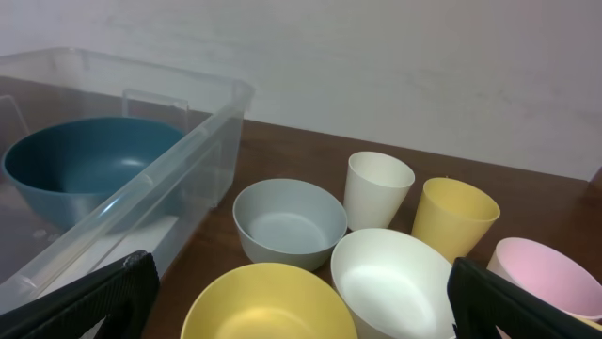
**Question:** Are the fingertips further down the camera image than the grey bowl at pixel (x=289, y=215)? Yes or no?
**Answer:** yes

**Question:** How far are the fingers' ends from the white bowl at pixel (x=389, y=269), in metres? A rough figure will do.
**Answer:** 0.25 metres

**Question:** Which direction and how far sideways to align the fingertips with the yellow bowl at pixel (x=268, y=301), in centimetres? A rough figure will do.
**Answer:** left: 3 centimetres

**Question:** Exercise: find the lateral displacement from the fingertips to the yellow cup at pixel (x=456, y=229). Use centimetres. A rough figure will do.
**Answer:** right: 15 centimetres

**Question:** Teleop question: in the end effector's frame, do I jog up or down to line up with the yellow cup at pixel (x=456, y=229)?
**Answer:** down

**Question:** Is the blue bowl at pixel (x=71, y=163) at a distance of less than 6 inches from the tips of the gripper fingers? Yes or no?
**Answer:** no

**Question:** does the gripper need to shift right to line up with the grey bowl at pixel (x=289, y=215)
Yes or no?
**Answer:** no

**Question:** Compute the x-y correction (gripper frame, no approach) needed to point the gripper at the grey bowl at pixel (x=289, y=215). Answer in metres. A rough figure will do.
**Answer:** left: 0.01 metres and down: 0.14 metres

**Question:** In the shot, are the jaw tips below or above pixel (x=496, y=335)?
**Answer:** above

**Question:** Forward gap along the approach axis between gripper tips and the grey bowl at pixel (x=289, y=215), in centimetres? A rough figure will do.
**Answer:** 25 centimetres

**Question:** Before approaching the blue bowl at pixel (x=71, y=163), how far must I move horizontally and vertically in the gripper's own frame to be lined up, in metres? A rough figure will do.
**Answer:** left: 0.26 metres and down: 0.07 metres

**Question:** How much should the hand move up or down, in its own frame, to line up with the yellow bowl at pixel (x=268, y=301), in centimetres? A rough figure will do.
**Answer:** down: 14 centimetres

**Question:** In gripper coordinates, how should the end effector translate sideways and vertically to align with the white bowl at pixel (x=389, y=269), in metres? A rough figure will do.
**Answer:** right: 0.09 metres and down: 0.16 metres

